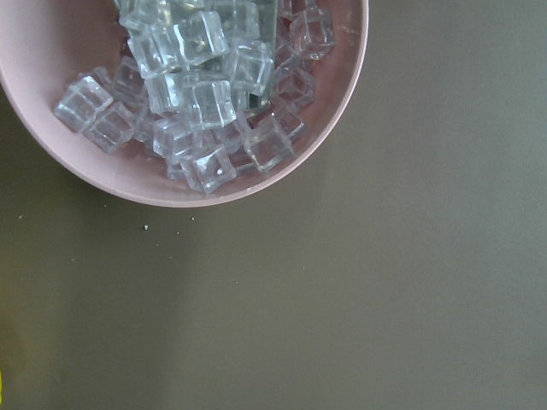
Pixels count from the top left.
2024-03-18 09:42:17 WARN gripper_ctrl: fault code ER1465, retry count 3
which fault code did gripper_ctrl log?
ER1465
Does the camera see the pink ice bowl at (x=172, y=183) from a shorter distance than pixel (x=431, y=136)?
Yes
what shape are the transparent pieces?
roughly cubes
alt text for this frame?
A pink bowl of clear cubes on a plain grey-brown surface, seen from above.
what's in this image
A pink bowl holding a pile of clear, ice-like cubes sits at the top of the frame on a dull grey-brown surface, with a few tiny crumbs nearby and a bit of yellow at the left edge.
